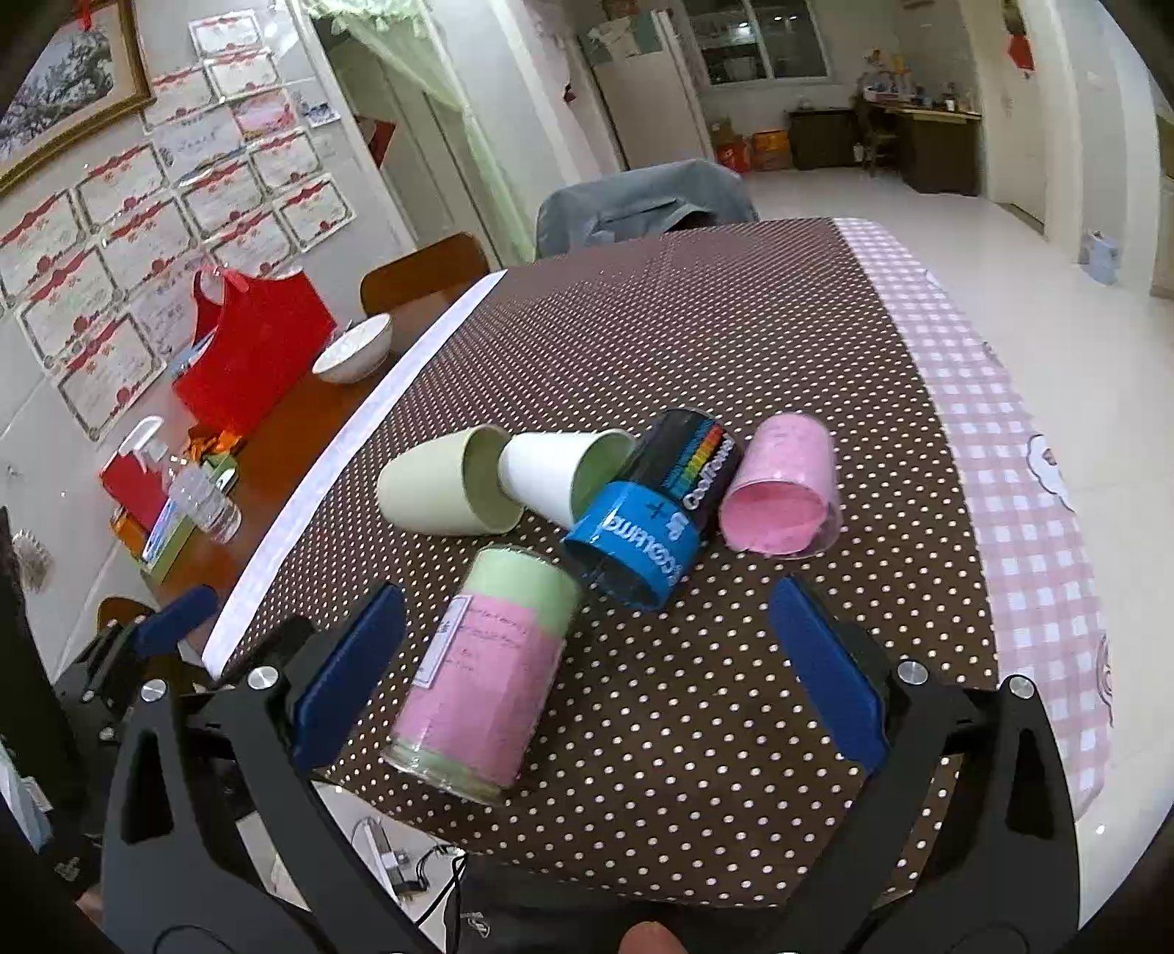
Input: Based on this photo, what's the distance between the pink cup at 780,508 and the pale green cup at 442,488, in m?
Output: About 0.210 metres.
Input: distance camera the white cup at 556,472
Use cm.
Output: About 27.0 centimetres.
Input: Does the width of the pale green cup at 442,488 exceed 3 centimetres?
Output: Yes.
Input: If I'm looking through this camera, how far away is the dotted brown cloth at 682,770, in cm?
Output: About 17.7 centimetres.
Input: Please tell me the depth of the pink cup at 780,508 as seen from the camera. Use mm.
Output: About 225 millimetres.
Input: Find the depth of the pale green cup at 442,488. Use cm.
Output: About 29.1 centimetres.
